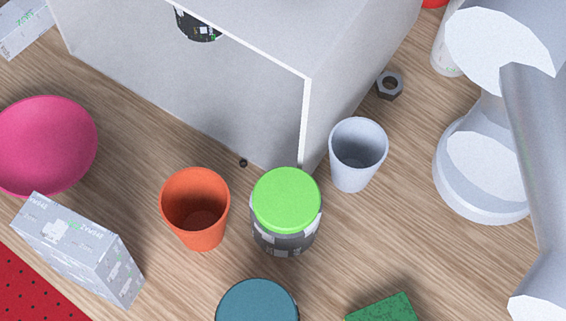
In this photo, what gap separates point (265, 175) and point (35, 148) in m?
0.306

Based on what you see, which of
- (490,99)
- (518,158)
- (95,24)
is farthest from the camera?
(95,24)

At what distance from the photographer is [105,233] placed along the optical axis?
26.25 inches

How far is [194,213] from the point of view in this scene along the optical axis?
0.853m

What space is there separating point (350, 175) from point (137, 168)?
0.264m

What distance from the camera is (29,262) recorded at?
0.830 metres

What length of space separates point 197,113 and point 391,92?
9.68 inches

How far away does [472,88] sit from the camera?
3.066ft

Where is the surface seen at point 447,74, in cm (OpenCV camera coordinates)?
(21.4, -11.2, 93.7)

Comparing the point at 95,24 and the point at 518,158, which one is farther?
the point at 95,24

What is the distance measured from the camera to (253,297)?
2.270 ft

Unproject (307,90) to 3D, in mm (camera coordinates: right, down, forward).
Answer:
(22, -63, 648)

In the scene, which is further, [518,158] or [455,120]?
[455,120]

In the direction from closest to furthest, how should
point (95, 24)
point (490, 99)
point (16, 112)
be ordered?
point (490, 99) < point (16, 112) < point (95, 24)

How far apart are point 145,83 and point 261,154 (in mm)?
181

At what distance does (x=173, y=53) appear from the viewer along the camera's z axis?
940mm

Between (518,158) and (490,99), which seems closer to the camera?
(518,158)

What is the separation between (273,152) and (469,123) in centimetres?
24.9

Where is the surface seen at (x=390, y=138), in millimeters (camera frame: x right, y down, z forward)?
(135, -27, 903)

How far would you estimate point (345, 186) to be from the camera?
33.54 inches

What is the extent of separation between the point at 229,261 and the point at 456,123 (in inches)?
12.63

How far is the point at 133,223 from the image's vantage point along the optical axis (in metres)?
0.851

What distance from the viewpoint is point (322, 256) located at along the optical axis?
0.839 metres
